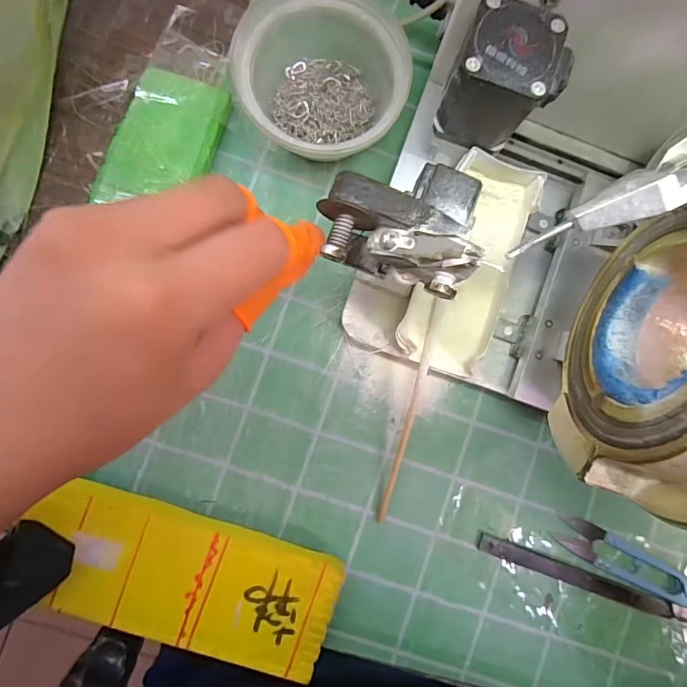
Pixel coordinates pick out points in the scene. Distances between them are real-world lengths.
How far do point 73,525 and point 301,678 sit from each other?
0.157m

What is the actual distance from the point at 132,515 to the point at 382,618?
0.169 metres

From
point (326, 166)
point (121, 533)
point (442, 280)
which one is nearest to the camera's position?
point (442, 280)

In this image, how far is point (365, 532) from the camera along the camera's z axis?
29.2 cm

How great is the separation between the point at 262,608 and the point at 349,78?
330 mm

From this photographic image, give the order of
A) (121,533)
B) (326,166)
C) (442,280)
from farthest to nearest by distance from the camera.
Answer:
(326,166), (121,533), (442,280)

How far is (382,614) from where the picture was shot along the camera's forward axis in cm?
29.3

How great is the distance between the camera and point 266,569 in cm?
26.7

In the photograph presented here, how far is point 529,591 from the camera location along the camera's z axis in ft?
0.971

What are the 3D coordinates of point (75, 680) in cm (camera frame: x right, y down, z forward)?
(-18.4, 23.2, 32.8)

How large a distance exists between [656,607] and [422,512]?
0.167 metres

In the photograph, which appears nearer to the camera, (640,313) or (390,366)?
(640,313)

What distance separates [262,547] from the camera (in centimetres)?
26.7

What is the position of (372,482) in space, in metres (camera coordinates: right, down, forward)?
(0.020, 0.090, 0.292)

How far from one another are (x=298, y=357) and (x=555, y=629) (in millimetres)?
249

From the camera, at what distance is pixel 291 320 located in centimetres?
28.9

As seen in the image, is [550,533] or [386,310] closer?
[386,310]

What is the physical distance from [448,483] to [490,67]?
0.790 ft

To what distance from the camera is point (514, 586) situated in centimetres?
29.6

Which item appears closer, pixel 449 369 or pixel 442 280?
pixel 442 280

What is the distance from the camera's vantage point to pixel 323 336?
0.946 feet

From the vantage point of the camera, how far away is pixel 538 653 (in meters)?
0.296

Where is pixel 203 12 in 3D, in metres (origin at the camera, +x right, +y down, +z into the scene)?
(-0.094, -0.224, 0.287)
